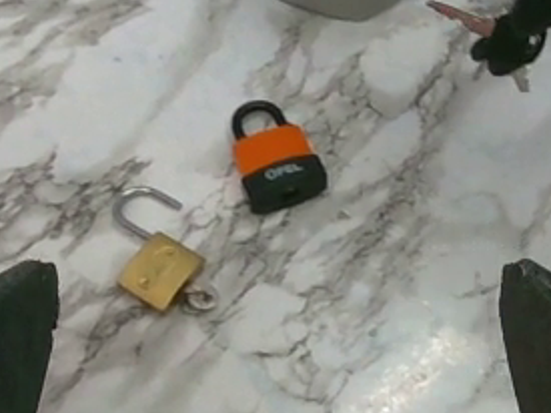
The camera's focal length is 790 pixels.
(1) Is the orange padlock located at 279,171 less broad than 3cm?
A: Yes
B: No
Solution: B
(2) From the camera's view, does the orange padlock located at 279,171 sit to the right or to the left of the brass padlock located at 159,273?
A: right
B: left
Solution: A
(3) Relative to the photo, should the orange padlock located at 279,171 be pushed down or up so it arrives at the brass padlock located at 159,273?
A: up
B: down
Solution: B
